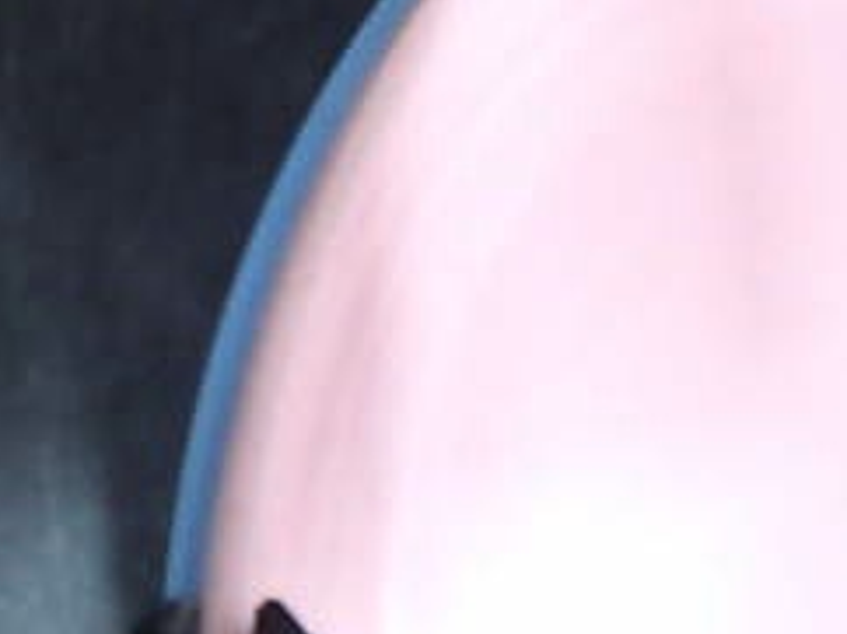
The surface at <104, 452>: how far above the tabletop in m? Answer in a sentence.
Measured up from the tabletop, the surface at <104, 452> is at 0.000 m.
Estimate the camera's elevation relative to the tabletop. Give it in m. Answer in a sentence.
The camera is 0.153 m above the tabletop.
